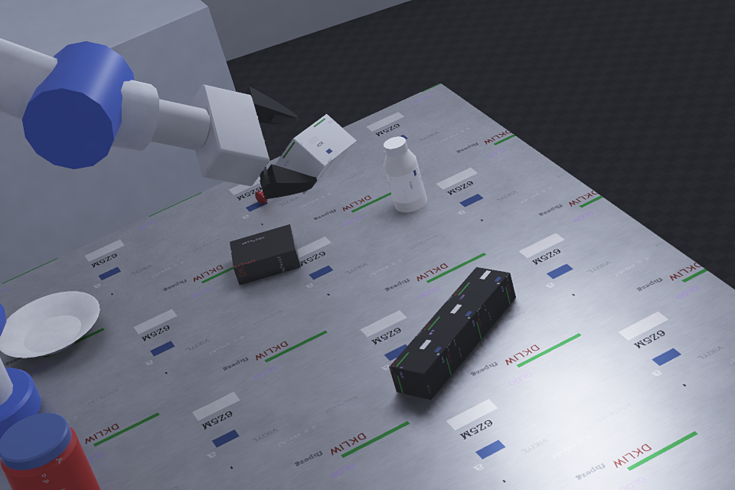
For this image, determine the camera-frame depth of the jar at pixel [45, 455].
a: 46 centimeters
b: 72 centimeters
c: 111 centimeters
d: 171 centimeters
d
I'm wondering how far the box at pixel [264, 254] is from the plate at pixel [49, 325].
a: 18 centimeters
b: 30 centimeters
b
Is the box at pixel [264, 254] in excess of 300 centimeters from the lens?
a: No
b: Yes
a
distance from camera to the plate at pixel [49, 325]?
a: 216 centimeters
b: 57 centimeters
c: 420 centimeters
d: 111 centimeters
a
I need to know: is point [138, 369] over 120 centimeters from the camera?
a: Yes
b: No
a
